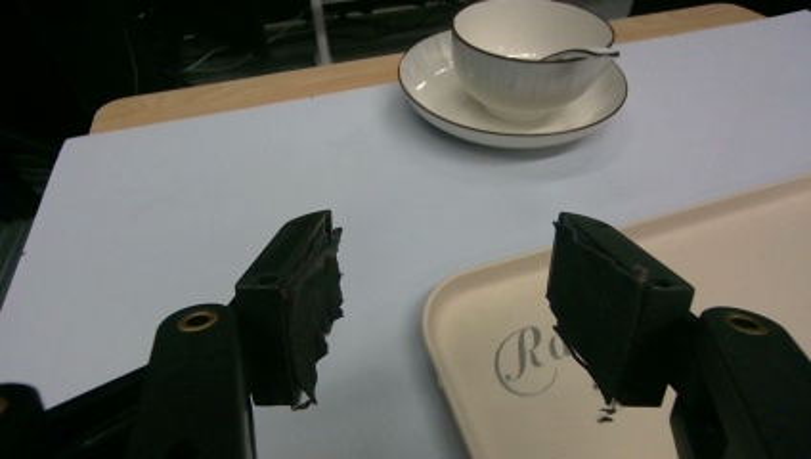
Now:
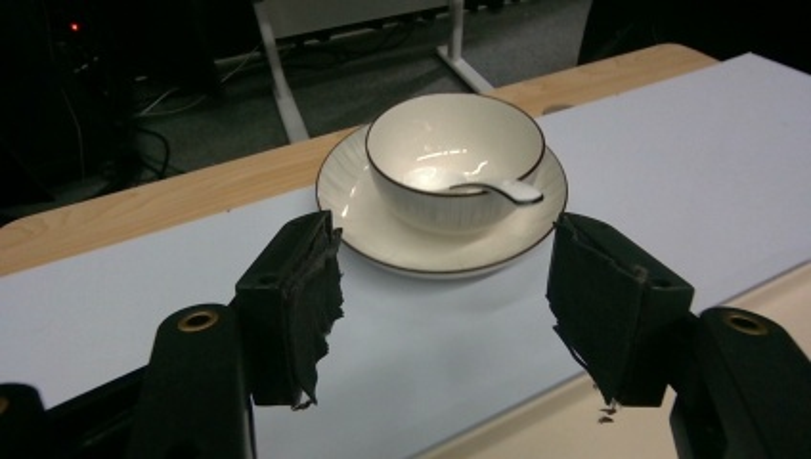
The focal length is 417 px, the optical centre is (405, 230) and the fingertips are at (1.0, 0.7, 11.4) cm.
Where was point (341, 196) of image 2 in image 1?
[417, 85]
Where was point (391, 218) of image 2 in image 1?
[466, 104]
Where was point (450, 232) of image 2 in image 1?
[520, 112]
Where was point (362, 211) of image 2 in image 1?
[435, 100]
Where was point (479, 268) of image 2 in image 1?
[548, 138]
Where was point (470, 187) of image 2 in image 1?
[548, 58]
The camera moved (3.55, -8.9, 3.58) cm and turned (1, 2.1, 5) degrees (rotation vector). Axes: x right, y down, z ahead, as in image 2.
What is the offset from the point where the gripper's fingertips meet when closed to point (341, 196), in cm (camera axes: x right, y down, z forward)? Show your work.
Match in image 1: (417, 85)
Lens distortion: small
Corrected for the turn = (417, 85) rotated by (-1, -2.1, -5) degrees = (389, 93)
Disparity in y = 93 - 196 = -103 px
Pixels from centre = 93 - 230 = -137 px
Depth = (focal length * move down - pixels from centre * move ahead) / disparity = (417 * (-8.9) - (-137) * 3.58) / (-103) = (-3711.3 - (-490.46)) / (-103) = -3220.84 / (-103) = 31.3 cm
Right of the camera = (x - centre x) * depth / focal length = (341 - 405) * 31.3 / 417 = -4.8 cm
Down from the camera = (y - centre y) * depth / focal length = (196 - 230) * 31.3 / 417 = -2.6 cm
Offset = (right, down, depth) - fingertips = (-4.8, -2.6, 31.3) - (1.0, 0.7, 11.4) = (-5.8, -3.3, 19.9) cm
Between the fingers? no
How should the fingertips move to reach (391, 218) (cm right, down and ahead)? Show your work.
Match in image 1: (466, 104)
Lens distortion: small
Corrected for the turn = (466, 104) rotated by (-1, -2.1, -5) degrees = (439, 108)
Disparity in y = 108 - 218 = -110 px
Pixels from centre = 108 - 230 = -122 px
Depth = (focal length * move down - pixels from centre * move ahead) / disparity = (417 * (-8.9) - (-122) * 3.58) / (-110) = (-3711.3 - (-436.76)) / (-110) = -3274.54 / (-110) = 29.8 cm
Right of the camera = (x - centre x) * depth / focal length = (391 - 405) * 29.8 / 417 = -1.0 cm
Down from the camera = (y - centre y) * depth / focal length = (218 - 230) * 29.8 / 417 = -0.9 cm
Offset = (right, down, depth) - fingertips = (-1.0, -0.9, 29.8) - (1.0, 0.7, 11.4) = (-2.0, -1.6, 18.4) cm
Between the fingers? no
